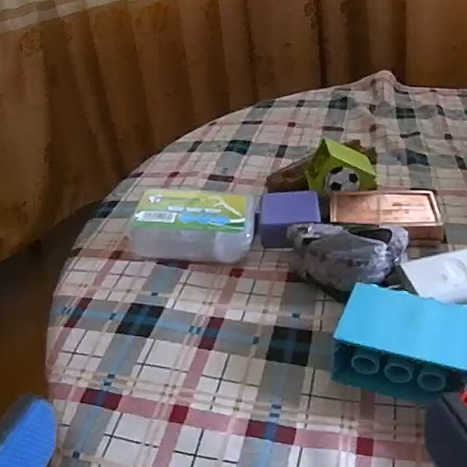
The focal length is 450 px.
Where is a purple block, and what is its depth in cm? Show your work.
Pixel: (289, 208)
Edge pixels: (260, 220), (319, 218)
Size in pixels = sqrt((319 - 260)^2 + (220 - 218)^2) = 59 px
Real size: about 3.7 cm
Depth = focal length * real size / size in pixels = 450 * 3.7 / 59 = 28.2 cm
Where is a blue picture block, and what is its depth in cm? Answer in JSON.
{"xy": [402, 345], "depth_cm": 17.6}
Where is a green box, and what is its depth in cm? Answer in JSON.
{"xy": [337, 168], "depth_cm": 28.9}
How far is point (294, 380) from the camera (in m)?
0.203
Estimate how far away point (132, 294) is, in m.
0.257
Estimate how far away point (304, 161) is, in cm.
33.9
